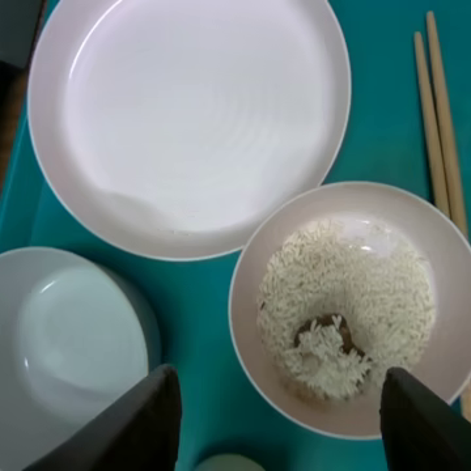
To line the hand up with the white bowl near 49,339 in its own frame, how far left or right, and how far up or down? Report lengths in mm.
You'd move 144 mm to the left and 98 mm down.
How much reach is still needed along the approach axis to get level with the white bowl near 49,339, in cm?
14 cm ahead.
